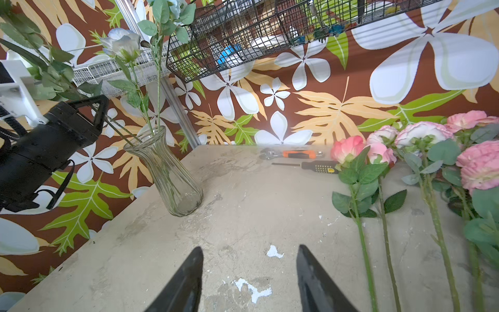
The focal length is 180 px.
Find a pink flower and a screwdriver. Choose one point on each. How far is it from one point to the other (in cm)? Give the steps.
Pink flower: pixel (349, 146), depth ≈ 38.5 cm
Screwdriver: pixel (319, 166), depth ≈ 42.5 cm
Offset across the image ≈ 6.4 cm
Depth offset = 42.5 - 38.5 = 4.0 cm
Distance = sqrt(offset across the image^2 + depth offset^2) = sqrt(6.4^2 + 4.0^2) = 7.5 cm
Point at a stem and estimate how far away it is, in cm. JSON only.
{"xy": [382, 202], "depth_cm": 31.3}
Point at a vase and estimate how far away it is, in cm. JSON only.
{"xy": [181, 192], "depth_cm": 45.1}
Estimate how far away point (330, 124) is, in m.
0.516
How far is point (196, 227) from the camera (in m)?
0.432
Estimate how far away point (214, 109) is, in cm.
72.1
